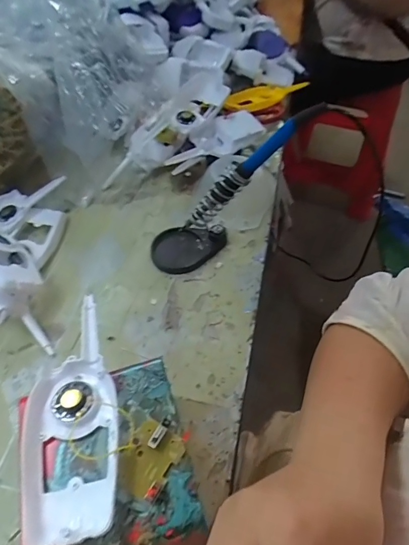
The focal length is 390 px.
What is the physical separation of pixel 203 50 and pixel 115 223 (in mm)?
377

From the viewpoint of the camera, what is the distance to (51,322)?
1.393 ft

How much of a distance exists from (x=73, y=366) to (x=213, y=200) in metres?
0.223

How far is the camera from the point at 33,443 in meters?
0.252

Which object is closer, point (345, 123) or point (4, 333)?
point (4, 333)

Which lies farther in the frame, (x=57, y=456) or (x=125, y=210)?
(x=125, y=210)

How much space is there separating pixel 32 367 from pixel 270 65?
0.651 m

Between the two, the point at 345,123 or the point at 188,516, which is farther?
the point at 345,123

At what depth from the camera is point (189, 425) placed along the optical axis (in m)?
0.354

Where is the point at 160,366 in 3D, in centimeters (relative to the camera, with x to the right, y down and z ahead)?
(-3.3, 7.1, 29.2)

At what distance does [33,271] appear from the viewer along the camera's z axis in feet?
1.397

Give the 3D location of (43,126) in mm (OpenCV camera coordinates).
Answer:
(-189, -171, 454)

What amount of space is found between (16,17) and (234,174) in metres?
0.378

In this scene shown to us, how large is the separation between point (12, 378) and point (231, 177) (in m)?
0.298

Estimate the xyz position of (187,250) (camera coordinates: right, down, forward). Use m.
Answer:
(-0.021, -0.027, 0.474)

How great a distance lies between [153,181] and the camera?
21.86 inches

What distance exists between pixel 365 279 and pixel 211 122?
321 mm

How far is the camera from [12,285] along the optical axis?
387 mm

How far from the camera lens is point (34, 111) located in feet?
1.444

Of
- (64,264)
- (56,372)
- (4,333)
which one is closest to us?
(56,372)

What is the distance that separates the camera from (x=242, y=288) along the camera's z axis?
44.3cm

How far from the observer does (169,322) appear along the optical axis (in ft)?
1.374

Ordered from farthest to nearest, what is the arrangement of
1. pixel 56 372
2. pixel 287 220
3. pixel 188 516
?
1. pixel 287 220
2. pixel 56 372
3. pixel 188 516
